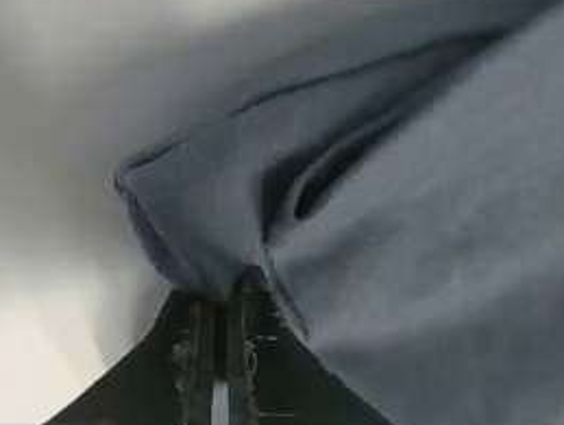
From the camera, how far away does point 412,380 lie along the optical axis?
0.609ft

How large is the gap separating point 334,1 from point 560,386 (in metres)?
0.111

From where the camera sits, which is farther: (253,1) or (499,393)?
(499,393)

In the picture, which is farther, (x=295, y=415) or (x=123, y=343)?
(x=123, y=343)

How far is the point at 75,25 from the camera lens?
0.116m

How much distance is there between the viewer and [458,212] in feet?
0.531

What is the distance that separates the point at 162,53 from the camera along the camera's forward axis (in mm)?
125

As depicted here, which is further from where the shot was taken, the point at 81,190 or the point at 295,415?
the point at 81,190

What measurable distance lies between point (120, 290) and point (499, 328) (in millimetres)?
84

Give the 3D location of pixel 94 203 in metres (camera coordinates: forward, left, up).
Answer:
(0.139, 0.031, 0.002)

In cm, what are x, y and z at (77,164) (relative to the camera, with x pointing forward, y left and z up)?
(13.2, 3.3, 0.8)

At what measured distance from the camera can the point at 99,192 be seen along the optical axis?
0.138 meters

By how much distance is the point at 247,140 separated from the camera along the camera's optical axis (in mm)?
139

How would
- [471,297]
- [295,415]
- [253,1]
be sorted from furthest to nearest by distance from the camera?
[471,297], [253,1], [295,415]

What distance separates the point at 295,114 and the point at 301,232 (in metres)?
0.021

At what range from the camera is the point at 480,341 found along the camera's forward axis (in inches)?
7.35

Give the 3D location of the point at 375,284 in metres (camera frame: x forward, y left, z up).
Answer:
(0.162, -0.017, -0.013)

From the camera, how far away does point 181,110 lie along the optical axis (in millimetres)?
133

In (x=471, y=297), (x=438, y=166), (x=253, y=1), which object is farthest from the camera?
(x=471, y=297)

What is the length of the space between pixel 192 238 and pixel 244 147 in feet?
0.060

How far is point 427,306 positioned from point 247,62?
0.222 feet

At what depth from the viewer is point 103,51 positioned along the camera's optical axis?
0.121 metres
